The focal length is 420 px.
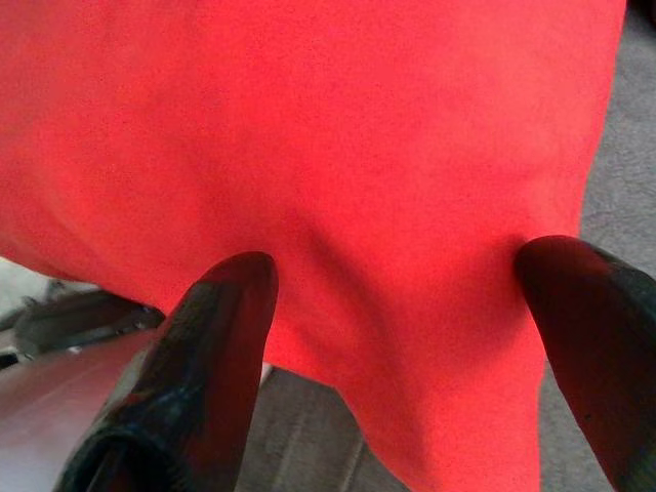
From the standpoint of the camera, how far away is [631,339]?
0.063 m

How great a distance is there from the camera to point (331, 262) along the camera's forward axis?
3.99 inches

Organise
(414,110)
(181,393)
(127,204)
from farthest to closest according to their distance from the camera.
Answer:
(127,204), (414,110), (181,393)

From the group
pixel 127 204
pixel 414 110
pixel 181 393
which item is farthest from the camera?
pixel 127 204

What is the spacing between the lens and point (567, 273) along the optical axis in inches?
3.24

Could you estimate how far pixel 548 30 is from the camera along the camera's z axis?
107mm

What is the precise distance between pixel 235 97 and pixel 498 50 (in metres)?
0.066

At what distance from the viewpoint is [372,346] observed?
10.6 cm

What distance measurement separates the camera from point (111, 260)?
15.0cm

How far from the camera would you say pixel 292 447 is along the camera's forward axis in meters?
0.204

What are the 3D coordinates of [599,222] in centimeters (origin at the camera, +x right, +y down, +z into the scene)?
(10.7, -0.7, 16.0)

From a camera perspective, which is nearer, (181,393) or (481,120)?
(181,393)

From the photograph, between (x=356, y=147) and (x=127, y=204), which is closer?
(x=356, y=147)

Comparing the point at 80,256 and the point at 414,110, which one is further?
the point at 80,256

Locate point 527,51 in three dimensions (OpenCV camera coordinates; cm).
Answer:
(5.1, -4.7, 10.3)

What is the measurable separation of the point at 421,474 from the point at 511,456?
2.5 centimetres

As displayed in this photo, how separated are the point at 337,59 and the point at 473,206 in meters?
0.047

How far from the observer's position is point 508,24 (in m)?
0.099

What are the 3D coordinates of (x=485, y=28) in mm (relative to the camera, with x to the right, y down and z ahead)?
(37, -50, 97)

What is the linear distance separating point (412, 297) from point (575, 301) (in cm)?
3.3

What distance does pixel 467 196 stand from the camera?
0.096 m

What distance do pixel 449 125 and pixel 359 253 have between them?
0.036 metres
